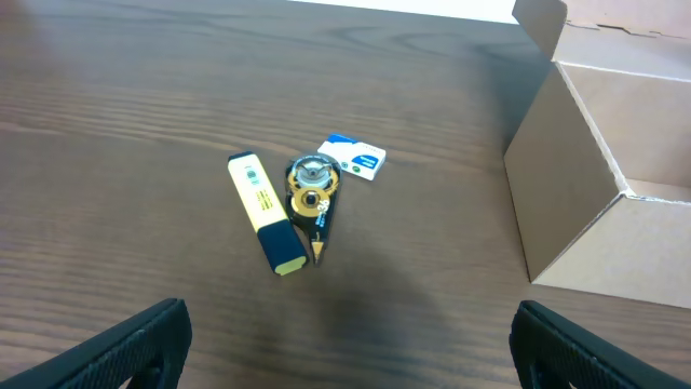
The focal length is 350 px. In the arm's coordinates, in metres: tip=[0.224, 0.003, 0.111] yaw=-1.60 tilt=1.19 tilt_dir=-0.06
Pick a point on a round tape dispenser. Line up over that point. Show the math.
Round tape dispenser: at (311, 195)
Where the gripper would land: below the image
Gap right in the image ≈ -0.019 m
Gap up in the image ≈ 0.143 m
Image right, in the arm's axes = (cos(yaw), sin(yaw)) = (cos(-1.60), sin(-1.60)) = (-0.029, -1.000)
Image up, in the arm's axes = (-sin(yaw), cos(yaw)) = (1.000, -0.029)
Move = gap right · image right + gap up · image up = -0.019 · (-0.029, -1.000) + 0.143 · (1.000, -0.029) = (0.144, 0.015) m
Goal = tip + move = (0.224, 0.003) + (0.144, 0.015) = (0.368, 0.018) m
Distance to move = √(0.144² + 0.015²) = 0.145 m
Lined up already (within 0.02 m)? 0.145 ≥ 0.02, so no
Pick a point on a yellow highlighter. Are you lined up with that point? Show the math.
Yellow highlighter: at (265, 212)
Where the gripper would land: below the image
Gap right in the image ≈ -0.051 m
Gap up in the image ≈ 0.122 m
Image right, in the arm's axes = (cos(yaw), sin(yaw)) = (cos(-1.60), sin(-1.60)) = (-0.029, -1.000)
Image up, in the arm's axes = (-sin(yaw), cos(yaw)) = (1.000, -0.029)
Move = gap right · image right + gap up · image up = -0.051 · (-0.029, -1.000) + 0.122 · (1.000, -0.029) = (0.123, 0.047) m
Goal = tip + move = (0.224, 0.003) + (0.123, 0.047) = (0.347, 0.050) m
Distance to move = √(0.123² + 0.047²) = 0.132 m
Lined up (within 0.02 m)? 0.132 ≥ 0.02, so no
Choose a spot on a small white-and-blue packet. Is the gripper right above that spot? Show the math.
Small white-and-blue packet: at (353, 159)
Where the gripper would land: below the image
Gap right in the image ≈ 0.014 m
Gap up in the image ≈ 0.185 m
Image right, in the arm's axes = (cos(yaw), sin(yaw)) = (cos(-1.60), sin(-1.60)) = (-0.029, -1.000)
Image up, in the arm's axes = (-sin(yaw), cos(yaw)) = (1.000, -0.029)
Move = gap right · image right + gap up · image up = 0.014 · (-0.029, -1.000) + 0.185 · (1.000, -0.029) = (0.185, -0.019) m
Goal = tip + move = (0.224, 0.003) + (0.185, -0.019) = (0.409, -0.016) m
Distance to move = √(0.185² + (-0.019)²) = 0.186 m
Lined up (within 0.02 m)? 0.186 ≥ 0.02, so no
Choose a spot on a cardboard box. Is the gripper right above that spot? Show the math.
Cardboard box: at (588, 233)
Where the gripper would land: below the image
Gap right in the image ≈ 0.149 m
Gap up in the image ≈ 0.083 m
Image right, in the arm's axes = (cos(yaw), sin(yaw)) = (cos(-1.60), sin(-1.60)) = (-0.029, -1.000)
Image up, in the arm's axes = (-sin(yaw), cos(yaw)) = (1.000, -0.029)
Move = gap right · image right + gap up · image up = 0.149 · (-0.029, -1.000) + 0.083 · (1.000, -0.029) = (0.079, -0.151) m
Goal = tip + move = (0.224, 0.003) + (0.079, -0.151) = (0.303, -0.148) m
Distance to move = √(0.079² + (-0.151)²) = 0.170 m
Lined up (within 0.02 m)? 0.170 ≥ 0.02, so no
